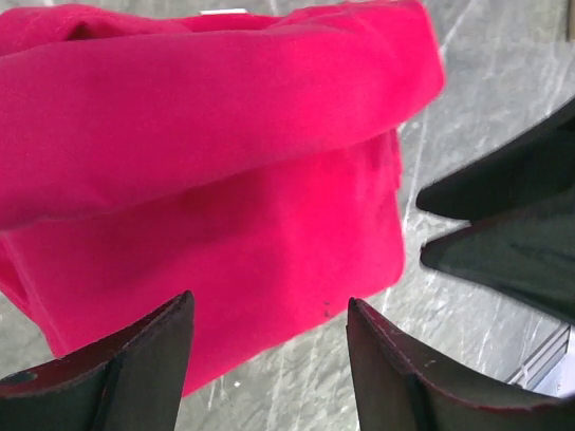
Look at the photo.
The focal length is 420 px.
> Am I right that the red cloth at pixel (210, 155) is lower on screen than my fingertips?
no
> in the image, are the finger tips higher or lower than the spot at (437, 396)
higher
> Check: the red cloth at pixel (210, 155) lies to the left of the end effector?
yes
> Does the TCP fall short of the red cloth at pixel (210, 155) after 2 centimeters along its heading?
yes
